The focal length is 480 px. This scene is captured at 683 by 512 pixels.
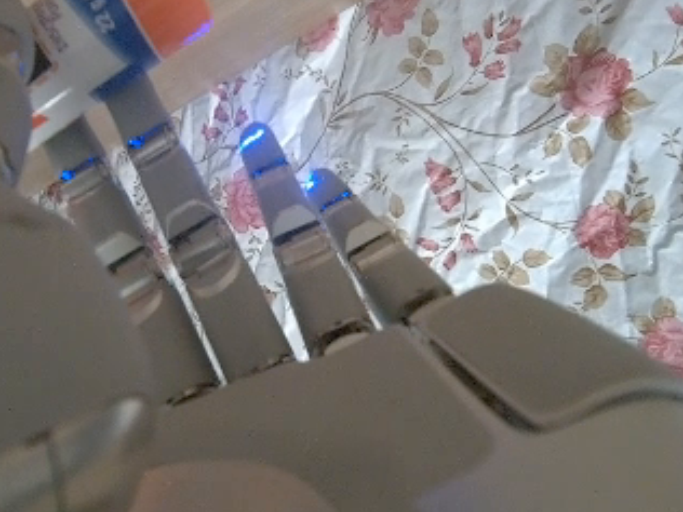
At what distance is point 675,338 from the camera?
0.510 metres

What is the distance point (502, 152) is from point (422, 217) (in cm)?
10.0

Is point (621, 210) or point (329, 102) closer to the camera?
point (621, 210)

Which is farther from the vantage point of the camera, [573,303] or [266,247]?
[266,247]

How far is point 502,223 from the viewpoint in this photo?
0.541 m

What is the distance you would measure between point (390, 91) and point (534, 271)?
0.758ft

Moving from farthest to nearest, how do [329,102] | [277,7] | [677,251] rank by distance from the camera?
[329,102], [677,251], [277,7]

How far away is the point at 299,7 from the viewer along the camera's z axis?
475 mm

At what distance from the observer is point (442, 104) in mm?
532

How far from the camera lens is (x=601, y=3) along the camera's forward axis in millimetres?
476

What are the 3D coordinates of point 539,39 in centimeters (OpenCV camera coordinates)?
(18.2, -19.0, 49.7)

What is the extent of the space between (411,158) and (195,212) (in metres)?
0.455

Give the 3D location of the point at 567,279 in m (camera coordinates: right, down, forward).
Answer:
(0.220, 0.021, 0.537)

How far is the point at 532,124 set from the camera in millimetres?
510

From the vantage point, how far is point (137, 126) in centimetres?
12.2

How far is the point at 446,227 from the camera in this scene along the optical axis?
558 millimetres

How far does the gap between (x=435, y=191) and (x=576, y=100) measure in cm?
14.6
